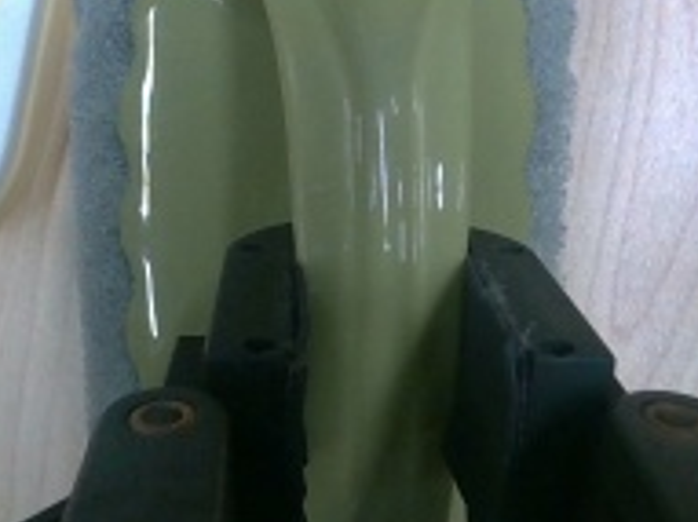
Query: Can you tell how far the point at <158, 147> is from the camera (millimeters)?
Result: about 118 mm
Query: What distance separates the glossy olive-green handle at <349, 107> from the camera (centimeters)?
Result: about 9.4 cm
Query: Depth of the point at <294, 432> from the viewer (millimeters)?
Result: about 78 mm
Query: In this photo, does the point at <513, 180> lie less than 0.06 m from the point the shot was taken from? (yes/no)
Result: no
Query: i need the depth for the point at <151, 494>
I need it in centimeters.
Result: about 6.2 cm
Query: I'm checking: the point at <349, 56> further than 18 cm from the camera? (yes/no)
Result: no
